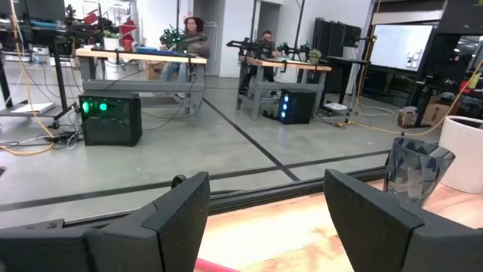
Q1. is the gripper right of the cup at [416, 170]
A1. No

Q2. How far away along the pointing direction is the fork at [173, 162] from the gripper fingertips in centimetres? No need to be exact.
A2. Not visible

